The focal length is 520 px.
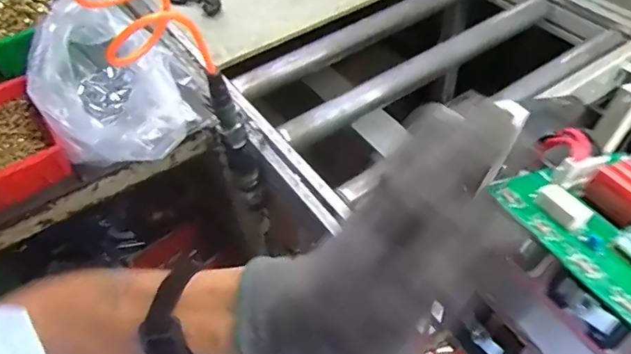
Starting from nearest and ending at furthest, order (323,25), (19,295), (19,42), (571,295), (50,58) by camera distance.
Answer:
(571,295) < (19,295) < (50,58) < (19,42) < (323,25)

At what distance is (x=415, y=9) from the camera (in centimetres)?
101.1

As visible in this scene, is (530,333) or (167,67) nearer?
(530,333)

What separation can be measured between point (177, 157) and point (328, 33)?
38.4 cm

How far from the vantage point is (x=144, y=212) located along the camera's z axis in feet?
3.46

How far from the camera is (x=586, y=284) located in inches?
8.87

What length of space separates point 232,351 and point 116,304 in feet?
0.33

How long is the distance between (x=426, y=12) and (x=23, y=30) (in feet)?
2.40

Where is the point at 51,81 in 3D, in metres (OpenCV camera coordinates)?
(-0.355, -0.129, 0.680)

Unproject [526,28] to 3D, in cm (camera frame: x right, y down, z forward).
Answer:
(41.1, -29.2, 100.8)

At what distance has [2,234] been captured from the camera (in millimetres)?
649

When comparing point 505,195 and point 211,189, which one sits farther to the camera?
point 211,189

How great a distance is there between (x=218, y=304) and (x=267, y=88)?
2.072 feet

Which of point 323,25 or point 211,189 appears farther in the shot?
point 211,189

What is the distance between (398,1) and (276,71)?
1.029 feet

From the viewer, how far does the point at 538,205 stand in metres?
0.26

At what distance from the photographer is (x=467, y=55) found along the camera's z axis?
36.15 inches

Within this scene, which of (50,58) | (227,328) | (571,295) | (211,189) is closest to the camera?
(571,295)

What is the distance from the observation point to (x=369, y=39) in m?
0.97

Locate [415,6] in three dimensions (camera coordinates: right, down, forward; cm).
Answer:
(19.8, -33.8, 101.5)

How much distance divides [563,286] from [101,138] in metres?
0.60

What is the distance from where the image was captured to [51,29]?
714 mm

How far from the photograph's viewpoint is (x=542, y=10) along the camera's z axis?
98.3 centimetres
